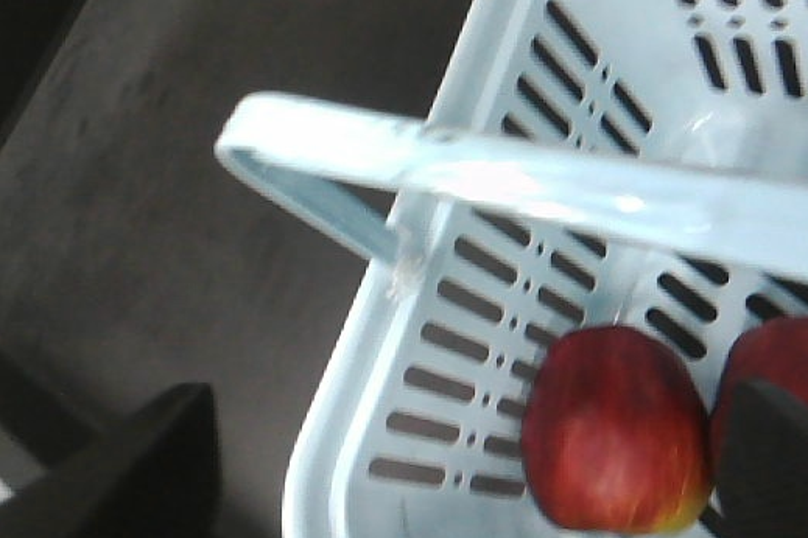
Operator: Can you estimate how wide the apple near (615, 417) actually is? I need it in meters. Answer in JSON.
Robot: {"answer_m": 0.070}
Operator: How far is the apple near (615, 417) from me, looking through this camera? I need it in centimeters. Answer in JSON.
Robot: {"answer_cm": 28.1}
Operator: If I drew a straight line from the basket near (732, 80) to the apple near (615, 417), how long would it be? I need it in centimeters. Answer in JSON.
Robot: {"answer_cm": 15.9}
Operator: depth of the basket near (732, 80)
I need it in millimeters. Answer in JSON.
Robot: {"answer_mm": 338}
